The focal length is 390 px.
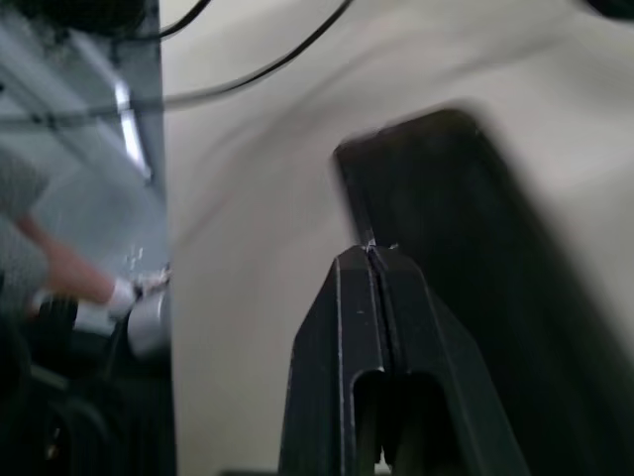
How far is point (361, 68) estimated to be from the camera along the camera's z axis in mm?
271

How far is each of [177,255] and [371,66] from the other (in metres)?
0.181

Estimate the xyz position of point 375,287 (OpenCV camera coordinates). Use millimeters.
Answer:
(12, 9, 73)

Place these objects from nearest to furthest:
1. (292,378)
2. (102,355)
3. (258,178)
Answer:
1. (292,378)
2. (258,178)
3. (102,355)

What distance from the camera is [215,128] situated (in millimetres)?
287

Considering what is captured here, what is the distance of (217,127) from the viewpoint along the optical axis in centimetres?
28.6

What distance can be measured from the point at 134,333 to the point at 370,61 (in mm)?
355

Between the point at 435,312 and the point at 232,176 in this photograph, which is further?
the point at 232,176

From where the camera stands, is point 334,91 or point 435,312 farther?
point 334,91

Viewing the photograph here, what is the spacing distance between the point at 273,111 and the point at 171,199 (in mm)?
94

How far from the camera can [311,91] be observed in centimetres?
27.4

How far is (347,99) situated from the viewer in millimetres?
259

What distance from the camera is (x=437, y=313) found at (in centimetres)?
6.6

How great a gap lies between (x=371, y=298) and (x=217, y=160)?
224 millimetres

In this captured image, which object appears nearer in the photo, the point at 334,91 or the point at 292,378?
the point at 292,378

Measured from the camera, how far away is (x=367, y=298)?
0.069 m

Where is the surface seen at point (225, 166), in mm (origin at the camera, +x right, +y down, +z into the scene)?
(-59, -48, 265)

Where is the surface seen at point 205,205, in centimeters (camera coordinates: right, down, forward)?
(-6.8, -2.0, 25.2)

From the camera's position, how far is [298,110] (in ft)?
0.883

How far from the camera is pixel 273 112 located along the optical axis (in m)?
0.276

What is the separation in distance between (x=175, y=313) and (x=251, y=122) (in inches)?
5.59

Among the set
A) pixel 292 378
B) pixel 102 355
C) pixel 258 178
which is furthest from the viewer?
pixel 102 355

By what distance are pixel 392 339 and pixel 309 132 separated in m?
0.211
